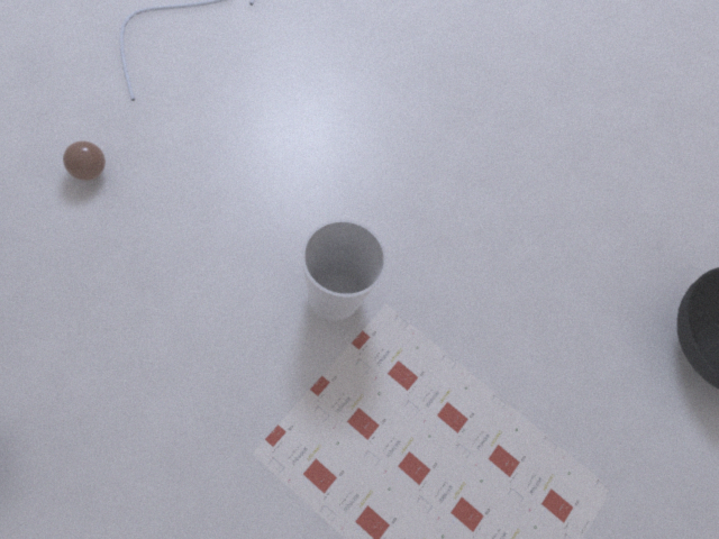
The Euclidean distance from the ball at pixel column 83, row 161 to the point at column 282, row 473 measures 386 mm.
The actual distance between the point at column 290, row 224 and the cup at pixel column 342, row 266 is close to 85 mm.
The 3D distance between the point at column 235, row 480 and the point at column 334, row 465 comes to 95 mm.
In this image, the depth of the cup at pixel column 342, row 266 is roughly 668 mm.
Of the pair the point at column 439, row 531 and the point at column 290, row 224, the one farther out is the point at column 290, row 224.
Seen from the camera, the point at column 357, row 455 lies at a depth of 606 mm.
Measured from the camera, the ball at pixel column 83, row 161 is 657 mm away.
